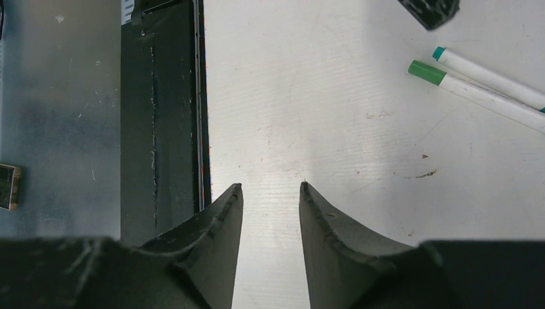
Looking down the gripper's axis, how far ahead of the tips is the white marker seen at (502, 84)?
~10.7 centimeters.
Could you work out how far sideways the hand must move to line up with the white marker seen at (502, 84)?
Right: 18.8 centimeters.
